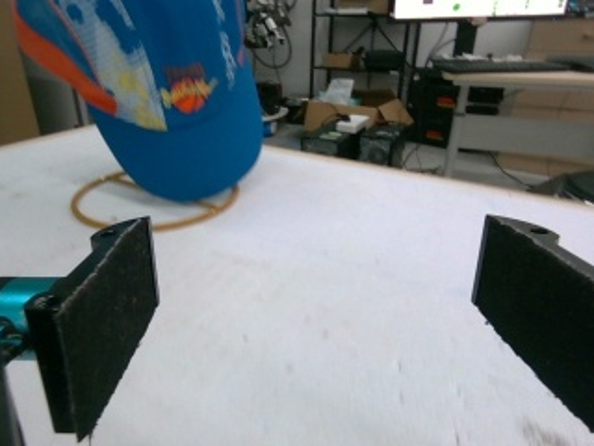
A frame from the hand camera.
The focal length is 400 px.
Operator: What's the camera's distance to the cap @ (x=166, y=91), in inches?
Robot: 12.4 in
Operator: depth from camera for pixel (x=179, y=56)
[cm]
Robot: 30.4 cm
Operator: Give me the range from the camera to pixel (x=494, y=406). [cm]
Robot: 18.9 cm
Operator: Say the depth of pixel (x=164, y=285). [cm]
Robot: 26.3 cm
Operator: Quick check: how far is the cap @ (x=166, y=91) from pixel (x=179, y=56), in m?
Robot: 0.029 m
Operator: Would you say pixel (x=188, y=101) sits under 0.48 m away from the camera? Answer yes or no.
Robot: Yes
